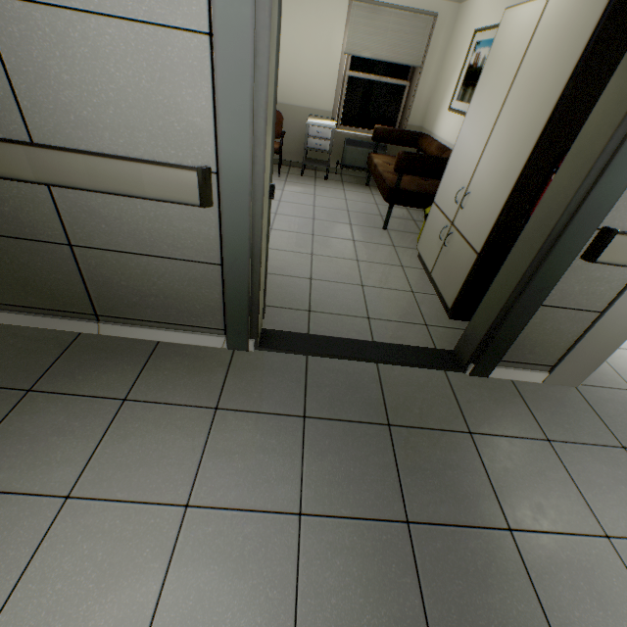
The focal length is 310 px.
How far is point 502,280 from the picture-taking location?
1.94 metres

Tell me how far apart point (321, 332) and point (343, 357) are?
11.8 inches

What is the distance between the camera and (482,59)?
3814 millimetres

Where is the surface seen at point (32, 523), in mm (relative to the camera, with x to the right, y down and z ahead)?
(-1124, 842, 1256)

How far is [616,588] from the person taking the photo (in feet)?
4.46

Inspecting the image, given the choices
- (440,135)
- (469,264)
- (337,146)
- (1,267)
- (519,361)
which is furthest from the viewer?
(337,146)

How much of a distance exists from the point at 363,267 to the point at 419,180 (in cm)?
194

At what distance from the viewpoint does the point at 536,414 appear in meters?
2.06

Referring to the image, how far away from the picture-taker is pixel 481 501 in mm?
1572

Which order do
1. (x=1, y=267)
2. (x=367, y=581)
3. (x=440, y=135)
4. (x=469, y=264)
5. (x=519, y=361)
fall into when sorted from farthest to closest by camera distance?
(x=440, y=135) → (x=469, y=264) → (x=519, y=361) → (x=1, y=267) → (x=367, y=581)

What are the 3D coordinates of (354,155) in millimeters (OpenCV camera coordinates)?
(757, -2947, 5840)

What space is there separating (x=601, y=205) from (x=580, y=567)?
167 cm

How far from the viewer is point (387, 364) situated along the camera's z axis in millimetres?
2230

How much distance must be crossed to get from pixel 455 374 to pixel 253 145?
194cm

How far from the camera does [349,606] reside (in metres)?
1.19

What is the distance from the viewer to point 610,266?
1.73 meters

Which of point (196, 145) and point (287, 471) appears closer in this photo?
point (196, 145)

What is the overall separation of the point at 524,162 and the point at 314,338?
69.8 inches

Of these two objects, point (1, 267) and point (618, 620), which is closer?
point (618, 620)

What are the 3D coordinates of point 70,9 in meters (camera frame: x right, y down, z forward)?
(-0.88, -1.10, 1.13)

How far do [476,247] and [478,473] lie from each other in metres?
1.58

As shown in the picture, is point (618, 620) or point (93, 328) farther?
point (93, 328)

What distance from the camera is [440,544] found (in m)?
1.40
